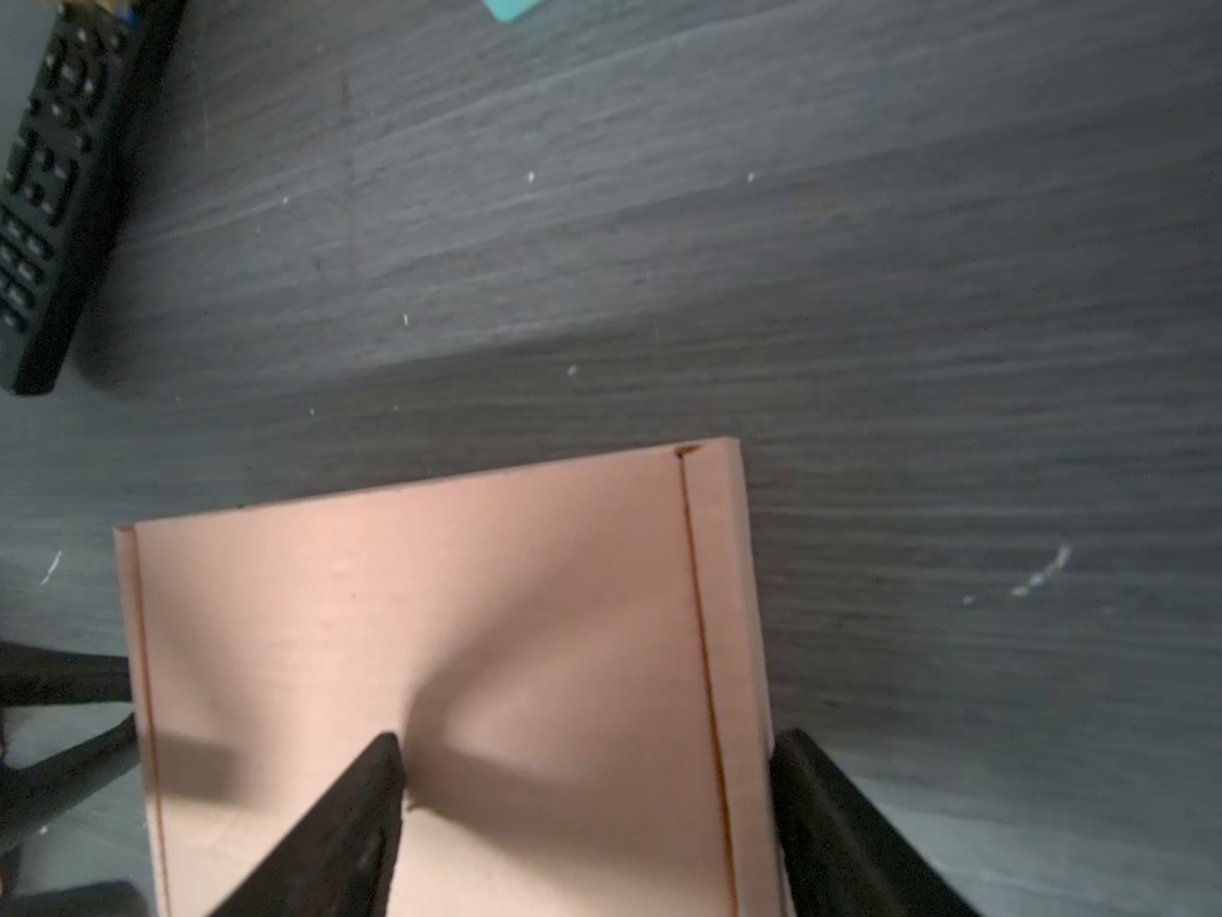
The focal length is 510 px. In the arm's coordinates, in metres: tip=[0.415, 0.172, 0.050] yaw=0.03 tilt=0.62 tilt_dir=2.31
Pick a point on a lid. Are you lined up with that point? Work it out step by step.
Lid: pixel (446, 620)
Where the gripper would land if lowered straight down: (584, 756)
Error right in the image ~ -0.022 m
Error up in the image ~ 0.025 m
Image right, in the arm's axes = (cos(yaw), sin(yaw)) = (cos(0.03), sin(0.03)) = (1.000, 0.030)
Image up, in the arm's axes = (-sin(yaw), cos(yaw)) = (-0.030, 1.000)
Move = error right * image right + error up * image up = -0.022 * (1.000, 0.030) + 0.025 * (-0.030, 1.000) = (-0.023, 0.024) m
New position = tip + move = (0.415, 0.172) + (-0.023, 0.024) = (0.392, 0.196) m
Distance to move = sqrt((-0.023)**2 + 0.024**2) = 0.033 m
Lined up (within 0.02 m)? 0.033 >= 0.02, so no
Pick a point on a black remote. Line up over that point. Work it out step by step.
Black remote: pixel (49, 182)
Where the gripper would land if lowered straight down: (584, 756)
Error right in the image ~ -0.204 m
Error up in the image ~ 0.142 m
Image right, in the arm's axes = (cos(yaw), sin(yaw)) = (cos(0.03), sin(0.03)) = (1.000, 0.030)
Image up, in the arm's axes = (-sin(yaw), cos(yaw)) = (-0.030, 1.000)
Move = error right * image right + error up * image up = -0.204 * (1.000, 0.030) + 0.142 * (-0.030, 1.000) = (-0.208, 0.136) m
New position = tip + move = (0.415, 0.172) + (-0.208, 0.136) = (0.207, 0.308) m
Distance to move = sqrt((-0.208)**2 + 0.136**2) = 0.249 m
Lined up before moving (within 0.02 m)? 0.249 >= 0.02, so no
